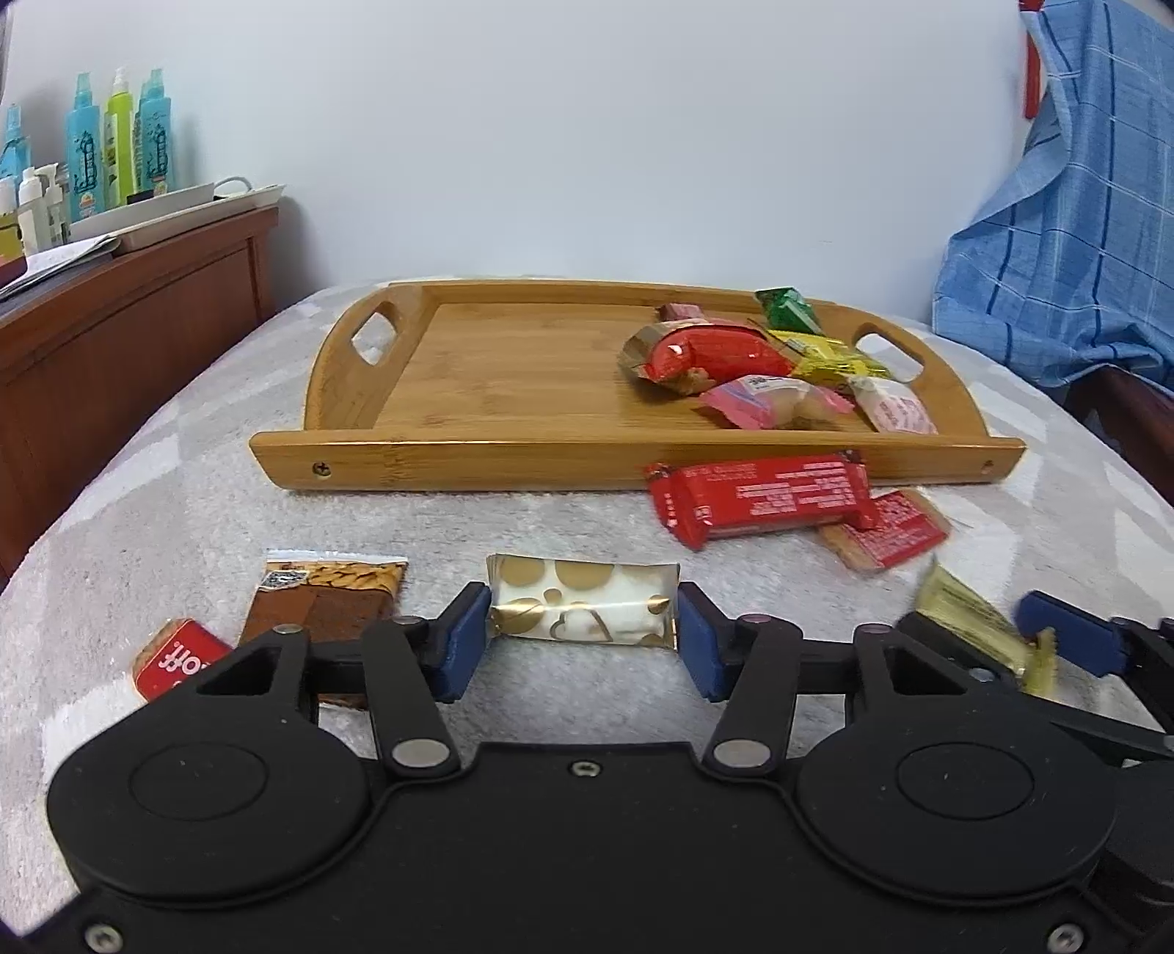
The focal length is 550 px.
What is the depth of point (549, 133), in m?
0.557
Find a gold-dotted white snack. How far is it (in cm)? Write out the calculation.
Position in the image: (584, 611)
Endpoints: (578, 643), (583, 561)
Size in pixels = sqrt((583 - 578)^2 + (643 - 561)^2) = 82 px
True size: about 2.3 cm
Depth = focal length * true size / size in pixels = 550 * 2.3 / 82 = 15.4 cm
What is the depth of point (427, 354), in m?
0.317
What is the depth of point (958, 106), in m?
0.517
